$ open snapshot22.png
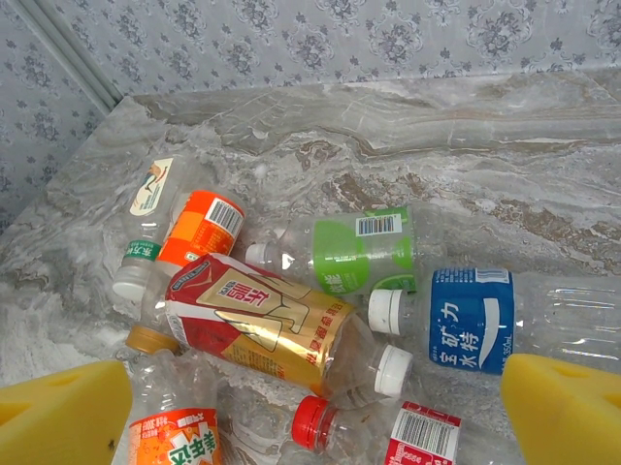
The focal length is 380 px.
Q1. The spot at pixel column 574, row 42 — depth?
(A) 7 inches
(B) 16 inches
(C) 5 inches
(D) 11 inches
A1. (B)

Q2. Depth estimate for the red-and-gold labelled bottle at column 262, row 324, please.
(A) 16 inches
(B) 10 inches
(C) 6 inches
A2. (B)

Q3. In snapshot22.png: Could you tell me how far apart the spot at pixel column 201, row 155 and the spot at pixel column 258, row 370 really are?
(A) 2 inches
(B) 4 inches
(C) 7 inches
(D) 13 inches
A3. (D)

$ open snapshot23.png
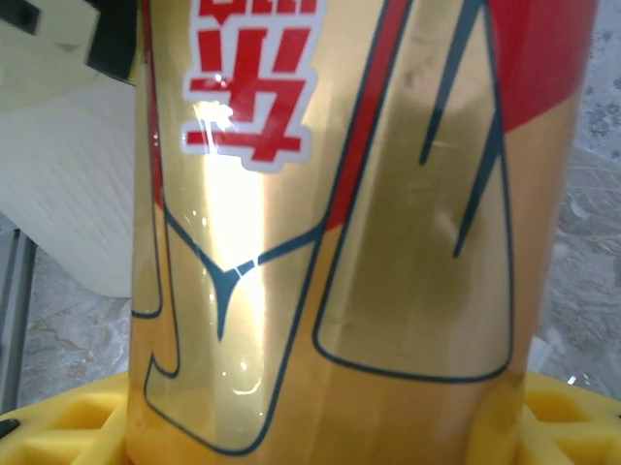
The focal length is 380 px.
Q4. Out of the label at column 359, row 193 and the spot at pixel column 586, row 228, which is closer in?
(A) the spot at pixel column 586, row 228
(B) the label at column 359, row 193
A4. (B)

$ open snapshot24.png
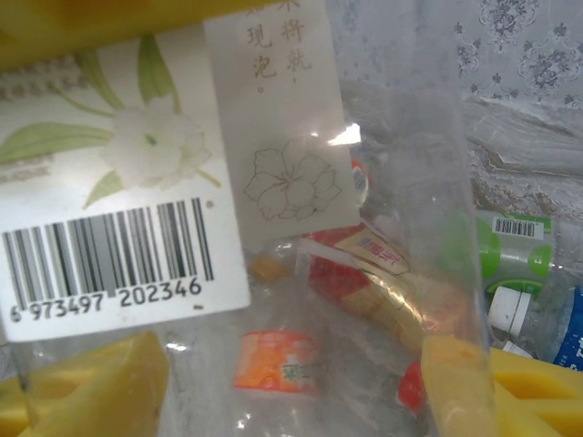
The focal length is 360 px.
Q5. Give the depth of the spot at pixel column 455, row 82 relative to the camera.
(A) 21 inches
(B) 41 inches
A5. (A)

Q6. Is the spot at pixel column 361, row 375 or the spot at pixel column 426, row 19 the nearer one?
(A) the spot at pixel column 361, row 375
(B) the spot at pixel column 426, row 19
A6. (A)

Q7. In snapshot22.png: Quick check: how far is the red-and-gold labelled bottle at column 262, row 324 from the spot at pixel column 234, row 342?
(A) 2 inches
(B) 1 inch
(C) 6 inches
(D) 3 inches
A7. (B)

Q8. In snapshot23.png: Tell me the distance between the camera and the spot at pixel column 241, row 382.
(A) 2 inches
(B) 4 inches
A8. (A)

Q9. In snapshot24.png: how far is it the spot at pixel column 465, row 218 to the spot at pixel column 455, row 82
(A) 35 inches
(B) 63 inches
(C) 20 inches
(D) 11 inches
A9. (D)

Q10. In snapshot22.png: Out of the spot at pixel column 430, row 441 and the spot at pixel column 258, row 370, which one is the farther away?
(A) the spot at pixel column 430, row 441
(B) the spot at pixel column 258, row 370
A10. (B)

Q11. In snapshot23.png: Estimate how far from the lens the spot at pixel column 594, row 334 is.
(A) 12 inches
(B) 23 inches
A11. (A)

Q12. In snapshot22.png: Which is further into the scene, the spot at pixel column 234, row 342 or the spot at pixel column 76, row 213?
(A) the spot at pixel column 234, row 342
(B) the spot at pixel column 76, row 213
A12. (B)

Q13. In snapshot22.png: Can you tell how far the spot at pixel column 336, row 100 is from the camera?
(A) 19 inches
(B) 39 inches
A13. (A)

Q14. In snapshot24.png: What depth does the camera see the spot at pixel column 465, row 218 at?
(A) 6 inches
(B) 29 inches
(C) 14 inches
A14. (C)

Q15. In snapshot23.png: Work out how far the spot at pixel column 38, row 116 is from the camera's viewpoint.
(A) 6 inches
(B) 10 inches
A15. (B)

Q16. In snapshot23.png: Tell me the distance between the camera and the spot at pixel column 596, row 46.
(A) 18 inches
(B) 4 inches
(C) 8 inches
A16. (A)

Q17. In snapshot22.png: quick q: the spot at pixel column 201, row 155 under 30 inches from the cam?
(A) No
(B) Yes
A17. (B)

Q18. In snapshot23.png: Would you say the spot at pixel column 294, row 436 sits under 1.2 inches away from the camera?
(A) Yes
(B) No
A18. (B)

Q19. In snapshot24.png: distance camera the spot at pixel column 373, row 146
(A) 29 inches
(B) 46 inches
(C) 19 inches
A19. (C)

